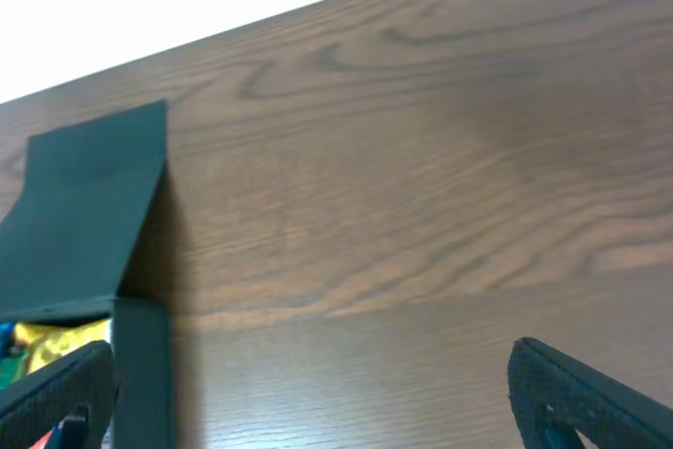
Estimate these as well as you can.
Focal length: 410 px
If the hand keeps moving straight where it points, how far until the fingertips are level with the lid at (51, 263)?
Answer:
Along the tool axis, the lid at (51, 263) sits beyond the tool tip by 10.2 inches.
How far do I need to slide sideways to line up with the lid at (51, 263)?
Answer:
The lateral offset of the lid at (51, 263) from the gripper fingertips is 9.7 inches left.
